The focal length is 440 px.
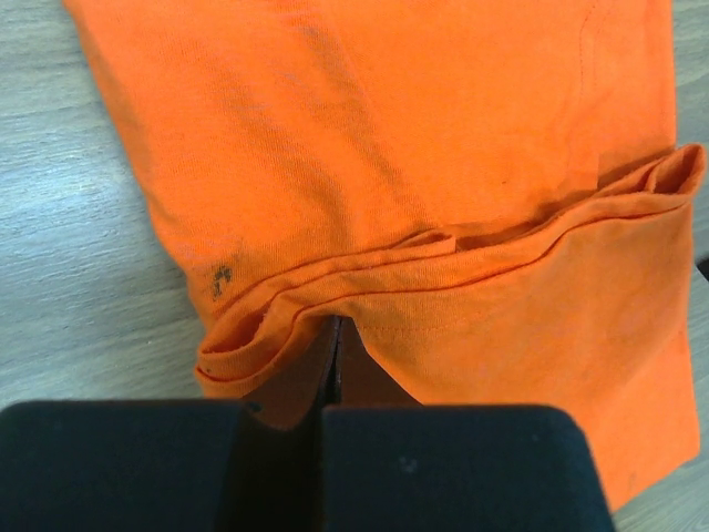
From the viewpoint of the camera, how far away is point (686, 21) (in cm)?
18.9

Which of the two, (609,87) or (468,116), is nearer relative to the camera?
(468,116)

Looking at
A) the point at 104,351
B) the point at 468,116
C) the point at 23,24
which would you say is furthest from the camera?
the point at 468,116

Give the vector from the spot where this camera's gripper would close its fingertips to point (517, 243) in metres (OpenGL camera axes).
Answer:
(0.066, 0.029, -0.013)

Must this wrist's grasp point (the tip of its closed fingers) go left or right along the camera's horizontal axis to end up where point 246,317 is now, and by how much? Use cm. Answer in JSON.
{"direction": "left", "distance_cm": 2.8}

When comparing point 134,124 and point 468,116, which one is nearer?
point 134,124

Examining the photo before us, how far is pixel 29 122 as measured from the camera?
0.362ft

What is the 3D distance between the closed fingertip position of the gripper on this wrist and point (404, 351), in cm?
2.7

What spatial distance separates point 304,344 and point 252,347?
1.6 centimetres

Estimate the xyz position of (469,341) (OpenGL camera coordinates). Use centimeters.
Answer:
(4.3, -2.7, -16.6)

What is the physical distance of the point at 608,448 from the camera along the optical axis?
8.63 inches

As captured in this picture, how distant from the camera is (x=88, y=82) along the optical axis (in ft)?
0.37

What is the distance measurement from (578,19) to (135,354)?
0.649 ft

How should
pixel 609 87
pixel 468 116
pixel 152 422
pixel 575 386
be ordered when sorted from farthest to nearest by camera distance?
pixel 575 386, pixel 609 87, pixel 468 116, pixel 152 422

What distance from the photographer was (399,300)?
14.7 cm

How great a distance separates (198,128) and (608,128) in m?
0.16

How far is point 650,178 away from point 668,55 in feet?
0.18

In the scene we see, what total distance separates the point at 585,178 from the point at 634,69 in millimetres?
50

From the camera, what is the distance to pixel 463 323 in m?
0.16

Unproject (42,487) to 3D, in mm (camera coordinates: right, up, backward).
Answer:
(-22, -15, -30)

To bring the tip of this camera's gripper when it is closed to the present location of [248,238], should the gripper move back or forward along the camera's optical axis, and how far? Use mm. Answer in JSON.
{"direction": "back", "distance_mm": 19}

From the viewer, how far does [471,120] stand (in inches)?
6.05

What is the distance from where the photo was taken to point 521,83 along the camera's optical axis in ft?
0.52

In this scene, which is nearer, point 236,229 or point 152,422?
point 152,422

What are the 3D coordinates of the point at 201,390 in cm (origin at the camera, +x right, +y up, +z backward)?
(-5.2, -3.9, -14.3)

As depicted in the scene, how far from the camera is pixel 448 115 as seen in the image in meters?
0.15
